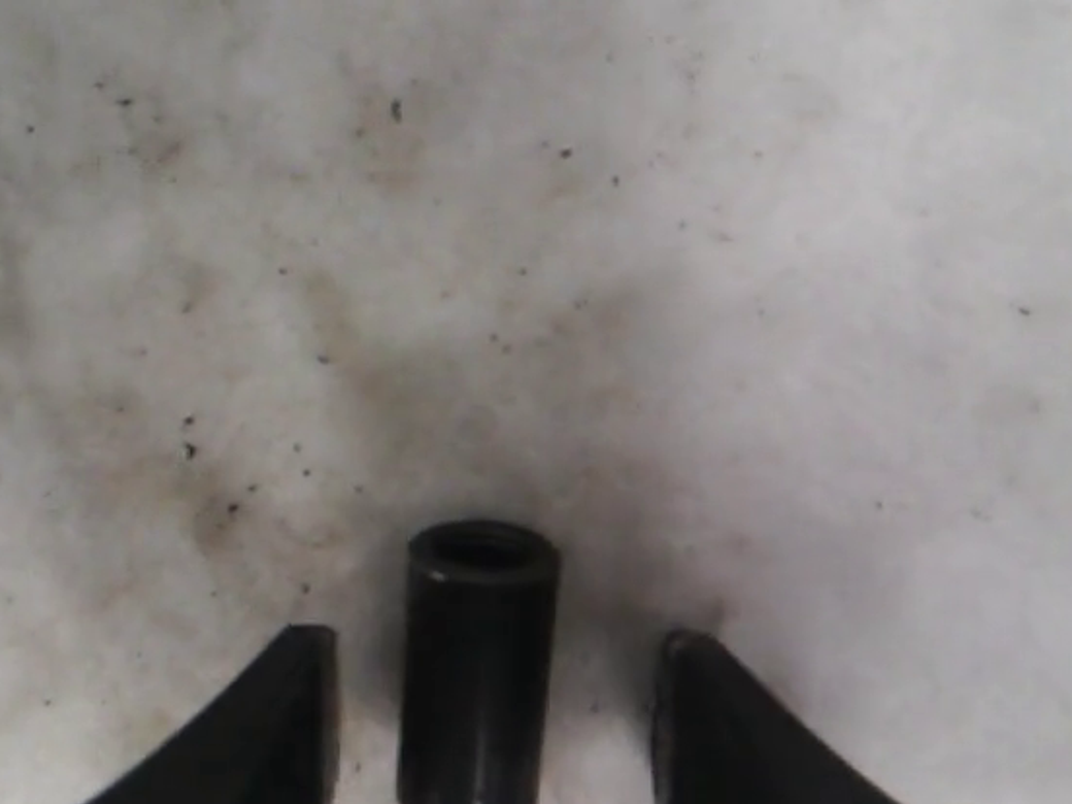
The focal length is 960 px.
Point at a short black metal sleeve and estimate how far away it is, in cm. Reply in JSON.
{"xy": [478, 700], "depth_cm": 11.1}
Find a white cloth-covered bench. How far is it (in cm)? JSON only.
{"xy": [731, 290], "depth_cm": 11.1}
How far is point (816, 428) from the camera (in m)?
0.113
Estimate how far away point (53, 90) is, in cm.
11.5
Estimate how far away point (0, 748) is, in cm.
14.0
